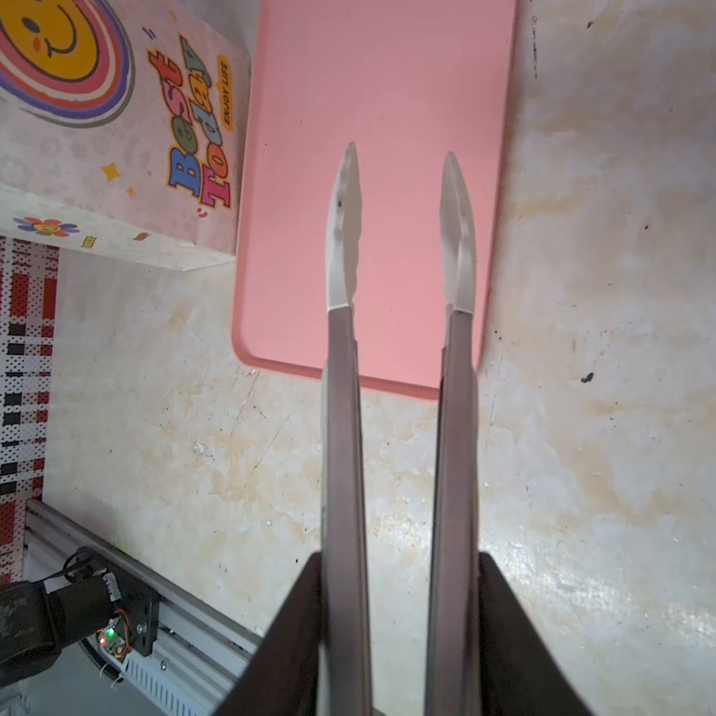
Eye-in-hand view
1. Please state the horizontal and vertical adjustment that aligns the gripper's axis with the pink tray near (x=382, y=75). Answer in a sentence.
The alignment correction needed for the pink tray near (x=382, y=75) in the end effector's frame is 0.4 centimetres left and 12.9 centimetres up.
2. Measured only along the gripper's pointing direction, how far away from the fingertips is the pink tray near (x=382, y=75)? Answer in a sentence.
Projected onto the approach axis, the distance from the fingertips to the pink tray near (x=382, y=75) comes to 34.0 centimetres.
